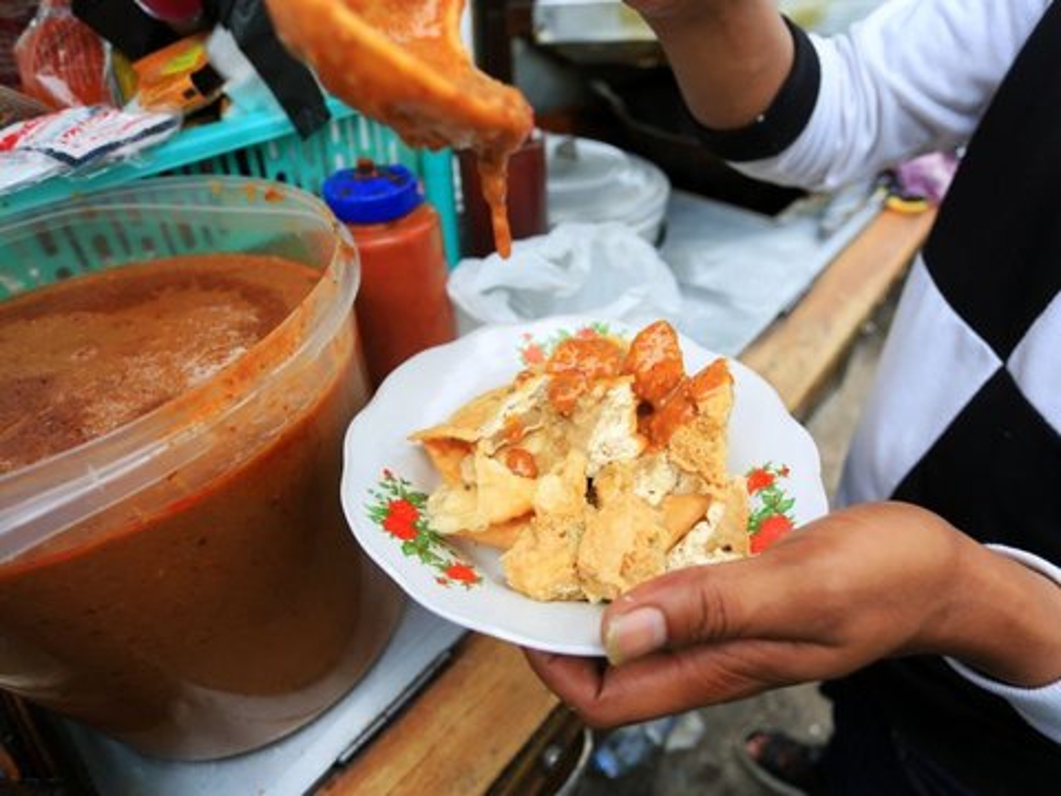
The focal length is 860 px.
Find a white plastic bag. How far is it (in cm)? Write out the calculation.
Position in the image: (566, 279)
Edges: (449, 288), (670, 273)
Size in pixels = sqrt((670 - 449)^2 + (288 - 273)^2) = 222 px
Physical size: about 16.4 cm
Depth = focal length * physical size / size in pixels = 860 * 16.4 / 222 = 63.5 cm
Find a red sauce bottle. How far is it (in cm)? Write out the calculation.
Position in the image: (394, 264)
Edges: (372, 162), (412, 354)
Size in pixels = sqrt((412 - 372)^2 + (354 - 162)^2) = 196 px
Physical size: about 11.1 cm
Depth = focal length * physical size / size in pixels = 860 * 11.1 / 196 = 48.7 cm
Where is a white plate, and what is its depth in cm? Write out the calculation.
Position in the image: (480, 569)
Edges: (343, 503), (812, 441)
Size in pixels = sqrt((812 - 343)^2 + (503 - 441)^2) = 473 px
Physical size: about 21.8 cm
Depth = focal length * physical size / size in pixels = 860 * 21.8 / 473 = 39.6 cm
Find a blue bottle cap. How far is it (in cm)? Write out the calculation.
Position in the image: (372, 193)
Edges: (323, 195), (421, 193)
Size in pixels = sqrt((421 - 323)^2 + (195 - 193)^2) = 98 px
Physical size: about 5.4 cm
Depth = focal length * physical size / size in pixels = 860 * 5.4 / 98 = 47.4 cm
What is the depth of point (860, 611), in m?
0.33
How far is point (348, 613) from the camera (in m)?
0.42
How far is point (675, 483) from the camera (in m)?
0.40
